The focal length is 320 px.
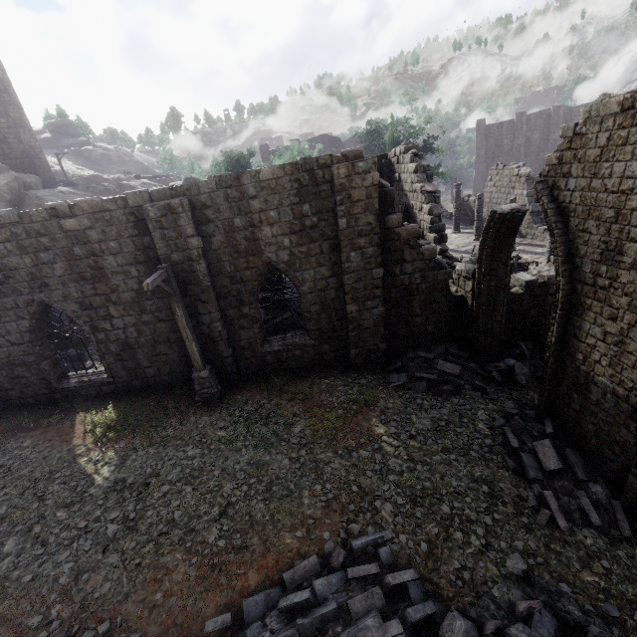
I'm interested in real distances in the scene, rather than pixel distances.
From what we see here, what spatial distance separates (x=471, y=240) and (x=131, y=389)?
23.9 metres

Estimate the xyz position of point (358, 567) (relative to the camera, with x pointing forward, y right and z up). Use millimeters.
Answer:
(5902, 747, -4620)

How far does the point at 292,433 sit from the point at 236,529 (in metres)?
2.86

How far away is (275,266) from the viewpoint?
35.0 feet

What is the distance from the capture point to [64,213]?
368 inches

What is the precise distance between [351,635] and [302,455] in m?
3.91

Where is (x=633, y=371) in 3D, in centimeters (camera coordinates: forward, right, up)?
(593, 586, -99)

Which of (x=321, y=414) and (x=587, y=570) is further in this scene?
(x=321, y=414)

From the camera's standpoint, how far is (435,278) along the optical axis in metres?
11.1

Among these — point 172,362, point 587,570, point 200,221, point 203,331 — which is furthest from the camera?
point 172,362

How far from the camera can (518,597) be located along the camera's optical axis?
556cm

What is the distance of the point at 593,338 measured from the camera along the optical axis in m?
6.68

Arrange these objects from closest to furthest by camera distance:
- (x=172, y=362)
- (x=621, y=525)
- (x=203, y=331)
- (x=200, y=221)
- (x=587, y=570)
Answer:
(x=587, y=570)
(x=621, y=525)
(x=200, y=221)
(x=203, y=331)
(x=172, y=362)

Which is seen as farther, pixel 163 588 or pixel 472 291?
pixel 472 291

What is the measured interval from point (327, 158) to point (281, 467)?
8.65 metres

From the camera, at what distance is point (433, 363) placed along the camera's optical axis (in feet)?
36.9

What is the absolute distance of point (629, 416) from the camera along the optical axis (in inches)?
243

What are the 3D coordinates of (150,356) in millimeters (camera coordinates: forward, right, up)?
(11453, -6031, -1378)

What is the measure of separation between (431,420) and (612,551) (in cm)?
425

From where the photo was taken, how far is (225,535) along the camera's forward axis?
677cm

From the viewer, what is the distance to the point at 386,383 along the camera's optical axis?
11.1 meters

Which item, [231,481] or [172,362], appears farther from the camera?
[172,362]

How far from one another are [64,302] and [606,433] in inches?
596
